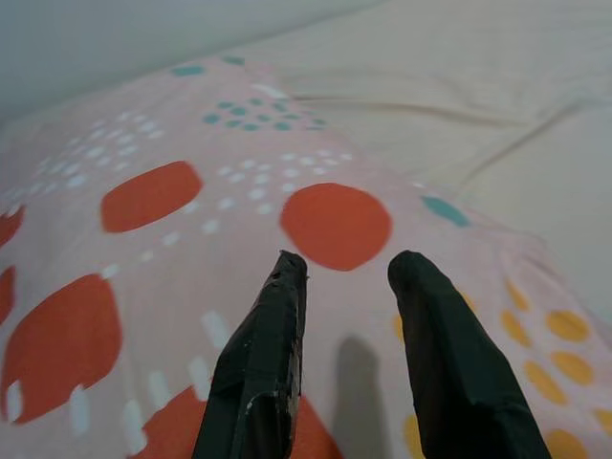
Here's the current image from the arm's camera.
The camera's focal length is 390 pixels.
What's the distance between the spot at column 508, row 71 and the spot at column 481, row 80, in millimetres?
52 millimetres
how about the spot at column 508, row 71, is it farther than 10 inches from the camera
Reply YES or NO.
YES
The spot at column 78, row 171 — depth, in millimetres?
274 millimetres
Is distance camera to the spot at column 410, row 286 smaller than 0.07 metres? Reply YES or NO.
NO
